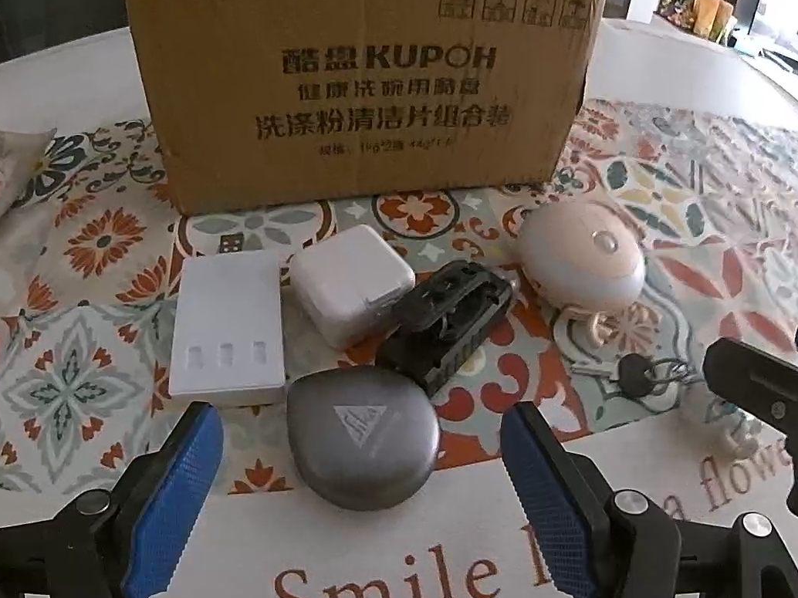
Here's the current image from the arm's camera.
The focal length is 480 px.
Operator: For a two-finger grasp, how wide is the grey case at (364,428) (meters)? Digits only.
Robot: 0.051
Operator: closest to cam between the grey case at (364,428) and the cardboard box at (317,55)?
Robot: grey case
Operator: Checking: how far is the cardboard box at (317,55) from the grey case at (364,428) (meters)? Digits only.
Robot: 0.156
